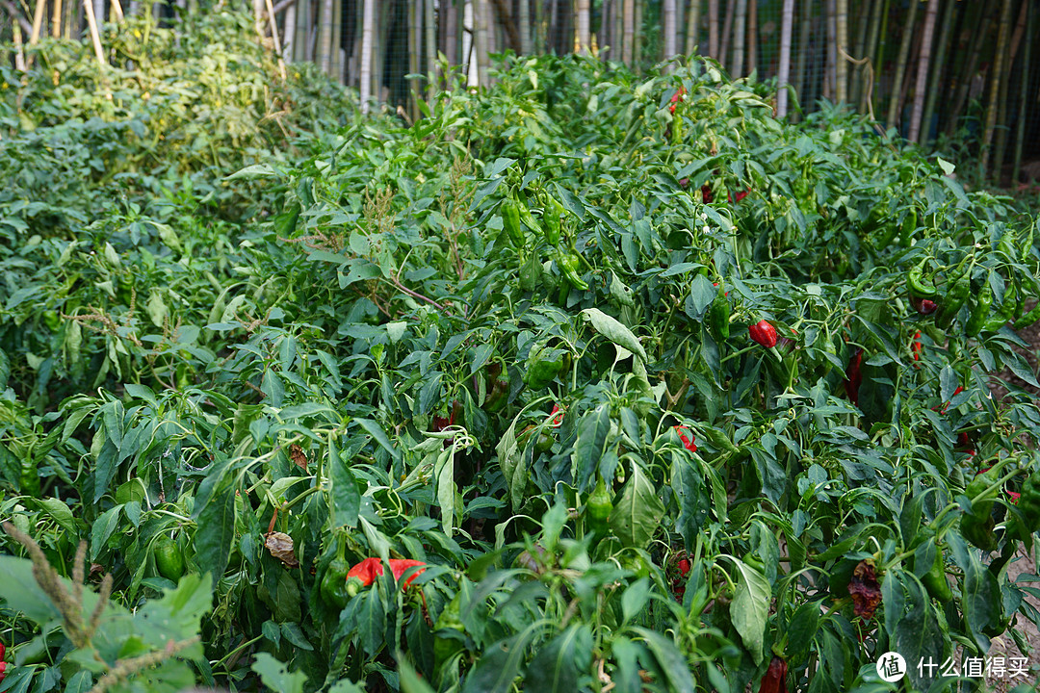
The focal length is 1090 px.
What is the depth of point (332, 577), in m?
1.303
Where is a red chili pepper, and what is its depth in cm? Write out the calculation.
Pixel: (377, 570)
Edges: (347, 574), (425, 569)
Span in pixels = √((425 - 347)² + (574 - 569)²) = 78 px
True span ≈ 9.3 cm
Depth = focal length · true span / span in pixels = 1090 · 9.3 / 78 = 130.0 cm
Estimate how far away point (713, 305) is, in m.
1.713
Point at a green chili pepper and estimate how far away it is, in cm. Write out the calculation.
Pixel: (336, 578)
Edges: (333, 605), (341, 537)
Span in pixels = √((341 - 333)² + (605 - 537)²) = 68 px
True span ≈ 8.2 cm
Depth = focal length · true span / span in pixels = 1090 · 8.2 / 68 = 131.4 cm
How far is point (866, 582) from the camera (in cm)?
140.7
